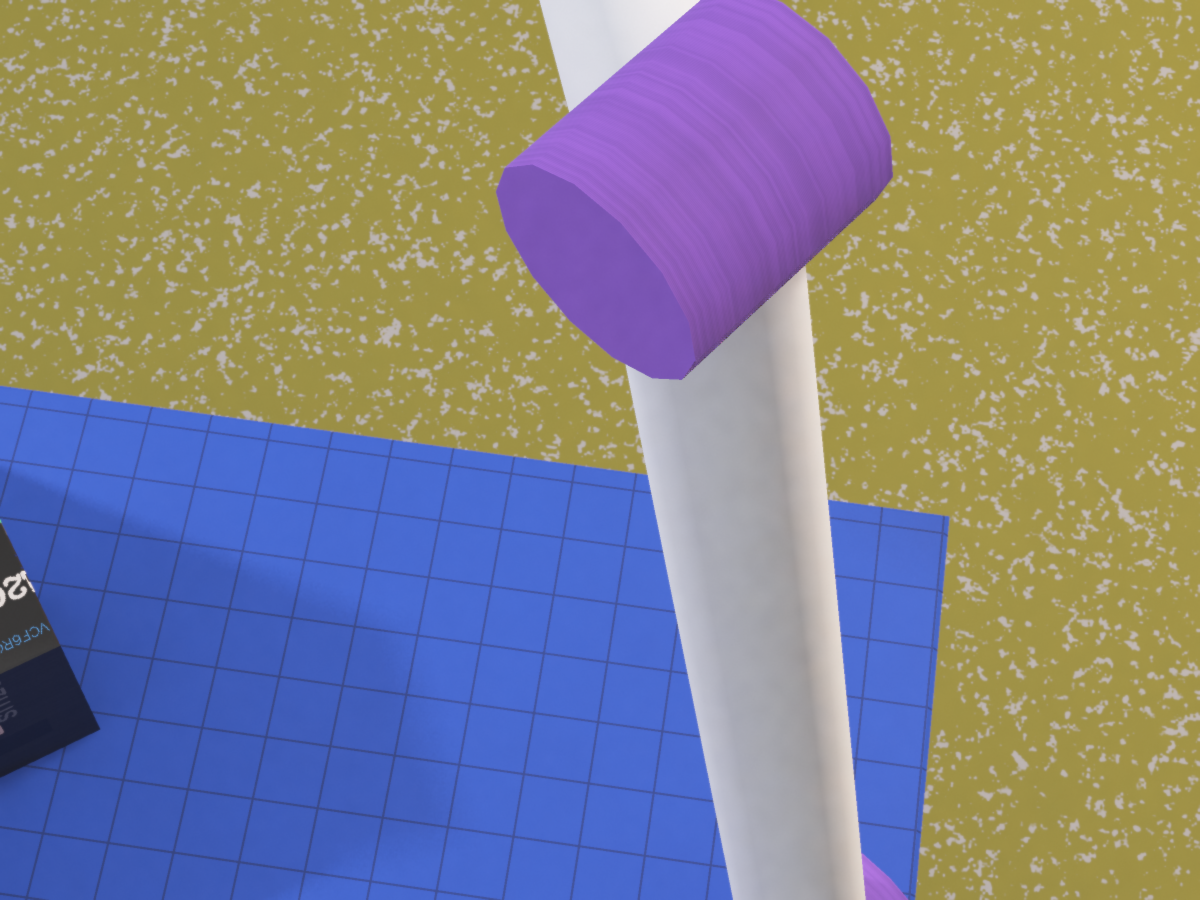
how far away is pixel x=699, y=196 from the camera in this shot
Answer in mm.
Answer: It's roughly 482 millimeters from the lens.
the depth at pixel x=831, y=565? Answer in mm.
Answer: Its depth is about 625 millimeters.
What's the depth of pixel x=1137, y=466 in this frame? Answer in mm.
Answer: Looks like 1842 millimeters.
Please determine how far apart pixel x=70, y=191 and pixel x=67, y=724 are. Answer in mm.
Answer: That's roughly 1009 millimeters.
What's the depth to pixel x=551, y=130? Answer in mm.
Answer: Maybe 501 millimeters.
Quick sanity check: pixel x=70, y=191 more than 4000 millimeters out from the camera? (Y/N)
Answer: N
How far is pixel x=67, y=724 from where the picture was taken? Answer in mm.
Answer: Roughly 995 millimeters from the viewpoint.
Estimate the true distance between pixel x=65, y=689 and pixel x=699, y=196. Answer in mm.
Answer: My estimate is 555 millimeters.
